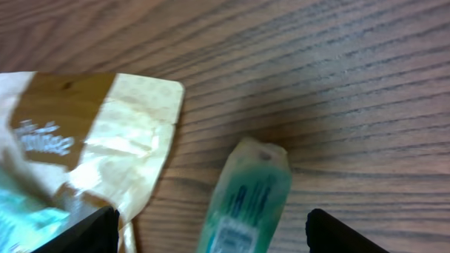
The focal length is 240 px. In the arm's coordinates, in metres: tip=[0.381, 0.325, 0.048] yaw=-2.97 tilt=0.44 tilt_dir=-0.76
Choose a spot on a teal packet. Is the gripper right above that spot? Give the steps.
Teal packet: pixel (253, 186)
Spot straight below the gripper: (218, 219)
Gap right in the picture ≈ 0.014 m
Gap up in the picture ≈ 0.016 m
Picture right, in the arm's axes = (cos(yaw), sin(yaw)) = (cos(-2.97), sin(-2.97)) = (-0.985, -0.171)
Picture up, in the arm's axes = (-sin(yaw), cos(yaw)) = (0.171, -0.985)
Move = gap right * picture right + gap up * picture up = 0.014 * (-0.985, -0.171) + 0.016 * (0.171, -0.985) = (-0.011, -0.018) m
Goal = tip + move = (0.381, 0.325) + (-0.011, -0.018) = (0.370, 0.307) m
Distance to move = sqrt((-0.011)^2 + (-0.018)^2) = 0.021 m
Lined up (within 0.02 m)? 0.021 >= 0.02, so no
